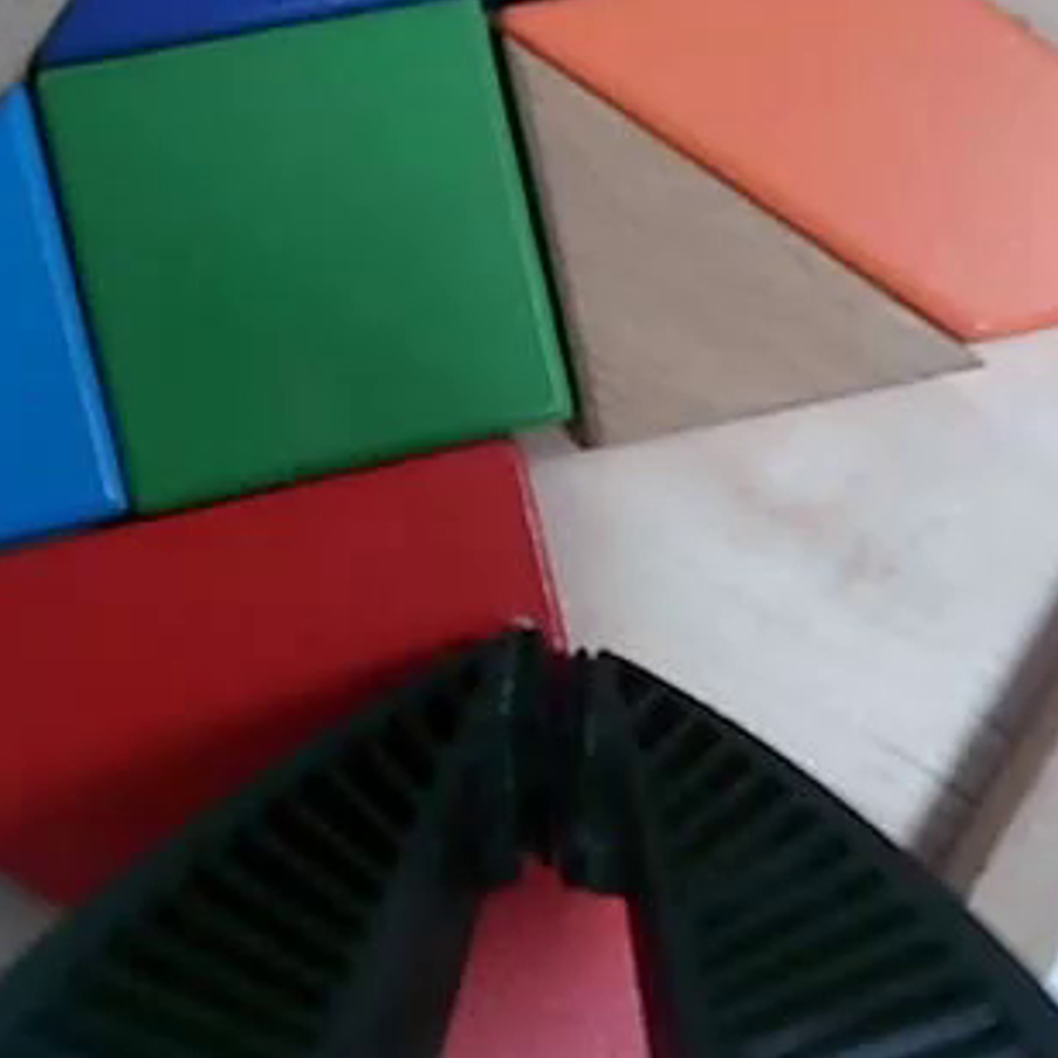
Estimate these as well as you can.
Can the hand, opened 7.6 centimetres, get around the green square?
Yep
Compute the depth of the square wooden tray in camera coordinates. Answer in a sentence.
It's roughly 14.9 centimetres from the lens.
